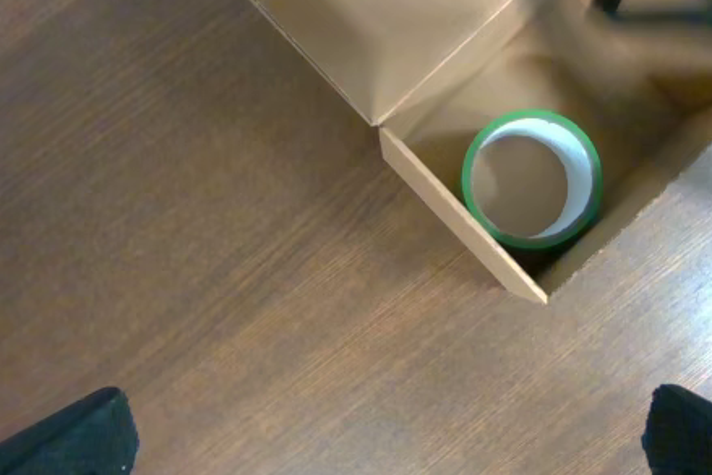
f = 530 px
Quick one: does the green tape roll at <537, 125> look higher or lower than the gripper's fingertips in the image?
In the image, the green tape roll at <537, 125> appears higher than the gripper's fingertips.
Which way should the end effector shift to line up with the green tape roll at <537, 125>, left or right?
Right!
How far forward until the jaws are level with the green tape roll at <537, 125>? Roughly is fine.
28 cm along the approach axis.
